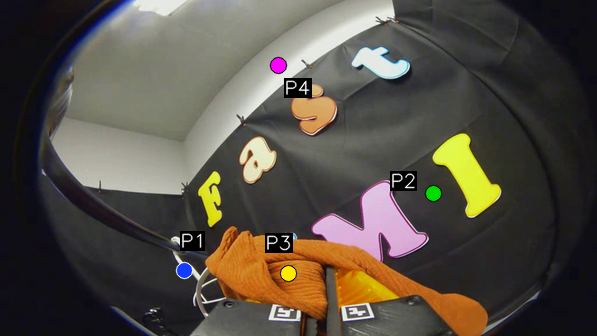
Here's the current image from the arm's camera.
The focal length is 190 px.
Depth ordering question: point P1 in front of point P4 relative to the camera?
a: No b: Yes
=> b
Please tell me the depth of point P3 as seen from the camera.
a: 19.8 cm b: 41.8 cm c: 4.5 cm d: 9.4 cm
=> d
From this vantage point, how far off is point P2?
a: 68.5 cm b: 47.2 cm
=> b
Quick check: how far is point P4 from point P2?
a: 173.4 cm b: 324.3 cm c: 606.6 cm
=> a
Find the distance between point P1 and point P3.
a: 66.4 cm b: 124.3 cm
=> b
